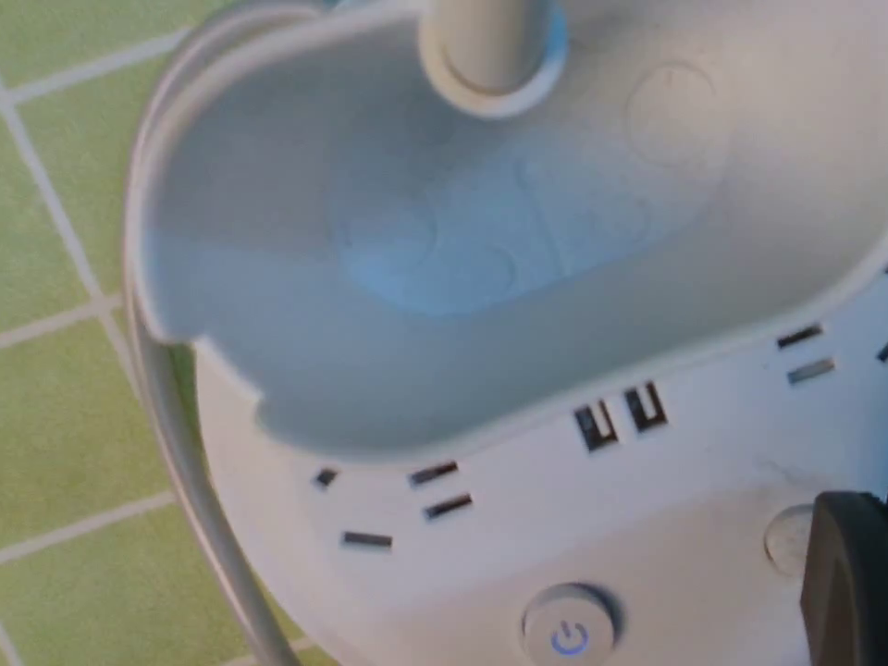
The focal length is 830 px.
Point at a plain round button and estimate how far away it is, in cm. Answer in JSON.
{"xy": [784, 539], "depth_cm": 14.2}
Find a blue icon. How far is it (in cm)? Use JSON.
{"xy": [569, 634], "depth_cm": 14.1}
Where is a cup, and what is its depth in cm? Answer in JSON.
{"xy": [486, 278], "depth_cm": 13.2}
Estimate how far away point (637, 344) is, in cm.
8.7
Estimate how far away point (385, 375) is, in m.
0.102
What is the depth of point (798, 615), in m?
0.147
